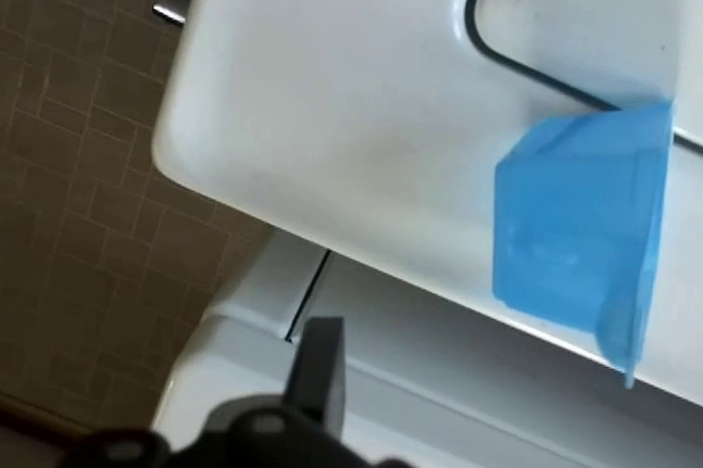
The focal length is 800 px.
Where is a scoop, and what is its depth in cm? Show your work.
Position in the image: (579, 222)
Endpoints: (493, 224), (659, 244)
Apparent size = √((659 − 493)² + (244 − 224)²) = 167 px
True size ≈ 4.6 cm
Distance from the camera = focal length × true size / apparent size = 800 × 4.6 / 167 = 22.0 cm
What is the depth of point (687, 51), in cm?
25.8
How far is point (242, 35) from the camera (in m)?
0.264
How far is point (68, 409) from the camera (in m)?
1.472
